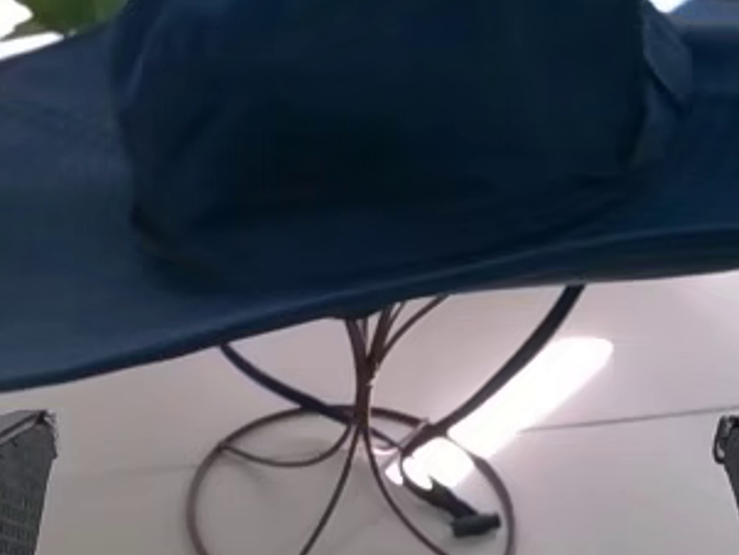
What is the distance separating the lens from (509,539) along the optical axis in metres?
0.429

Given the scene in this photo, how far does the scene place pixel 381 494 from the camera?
1.469ft

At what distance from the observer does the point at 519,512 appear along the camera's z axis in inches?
17.53

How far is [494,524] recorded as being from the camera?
0.433 metres

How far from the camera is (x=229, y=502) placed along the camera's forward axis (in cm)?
43.7

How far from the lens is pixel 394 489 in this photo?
45.1cm

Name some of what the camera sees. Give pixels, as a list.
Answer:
- hat stand (352,492)
